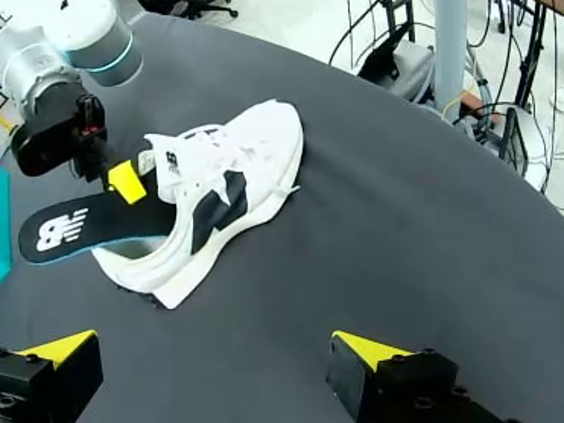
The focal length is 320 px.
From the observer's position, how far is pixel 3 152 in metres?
0.782

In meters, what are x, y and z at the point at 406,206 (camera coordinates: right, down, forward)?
(0.136, -0.006, 0.331)

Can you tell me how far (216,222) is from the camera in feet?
1.118

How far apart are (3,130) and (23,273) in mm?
3220

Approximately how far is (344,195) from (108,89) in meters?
0.654

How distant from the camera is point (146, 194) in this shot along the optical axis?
12.08 inches

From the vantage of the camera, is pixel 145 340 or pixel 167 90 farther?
pixel 167 90

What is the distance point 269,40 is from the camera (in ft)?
6.289

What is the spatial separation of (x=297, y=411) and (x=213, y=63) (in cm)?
58.4

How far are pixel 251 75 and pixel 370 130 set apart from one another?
0.779 feet

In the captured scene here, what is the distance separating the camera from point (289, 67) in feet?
1.614

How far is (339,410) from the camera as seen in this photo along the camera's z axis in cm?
25.2

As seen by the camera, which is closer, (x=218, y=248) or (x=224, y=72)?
(x=218, y=248)

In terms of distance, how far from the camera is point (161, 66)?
636 millimetres

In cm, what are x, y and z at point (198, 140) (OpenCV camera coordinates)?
(-8.5, -7.4, 31.8)

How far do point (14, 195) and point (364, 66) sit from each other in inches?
42.32

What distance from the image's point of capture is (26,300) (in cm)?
42.0

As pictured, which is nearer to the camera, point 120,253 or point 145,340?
point 120,253

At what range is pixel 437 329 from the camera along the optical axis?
0.265 metres

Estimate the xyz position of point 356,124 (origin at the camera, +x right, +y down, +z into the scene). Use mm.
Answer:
(100, -112, 400)

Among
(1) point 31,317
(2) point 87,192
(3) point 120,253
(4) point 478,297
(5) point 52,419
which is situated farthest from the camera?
(2) point 87,192

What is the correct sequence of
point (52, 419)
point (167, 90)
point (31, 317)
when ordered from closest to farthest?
point (52, 419), point (31, 317), point (167, 90)

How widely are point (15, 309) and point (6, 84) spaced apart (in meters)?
0.405
